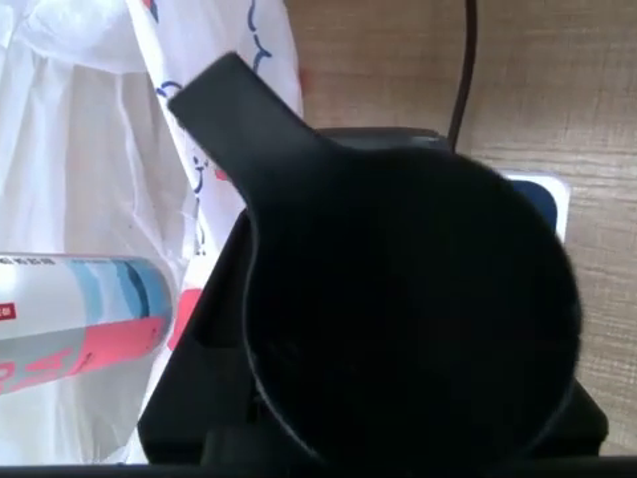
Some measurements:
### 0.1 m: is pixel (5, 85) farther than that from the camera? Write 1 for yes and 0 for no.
1

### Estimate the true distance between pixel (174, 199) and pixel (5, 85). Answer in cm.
11

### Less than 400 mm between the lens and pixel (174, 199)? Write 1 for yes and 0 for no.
1

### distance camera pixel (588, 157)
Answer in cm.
19

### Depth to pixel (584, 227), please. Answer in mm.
189

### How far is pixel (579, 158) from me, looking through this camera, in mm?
192

